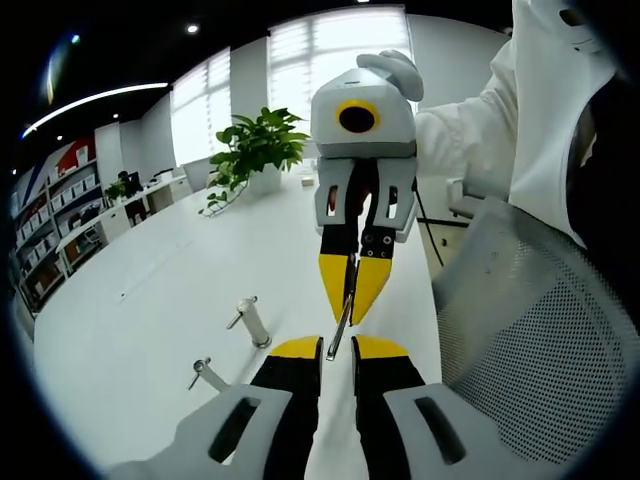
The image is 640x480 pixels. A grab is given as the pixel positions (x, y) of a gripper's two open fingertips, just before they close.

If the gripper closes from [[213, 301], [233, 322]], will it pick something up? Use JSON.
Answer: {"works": false, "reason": "misses"}

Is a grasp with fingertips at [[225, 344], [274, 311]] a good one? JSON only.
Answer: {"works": true}

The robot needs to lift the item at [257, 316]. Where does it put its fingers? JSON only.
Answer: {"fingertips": [[238, 327], [268, 325]]}

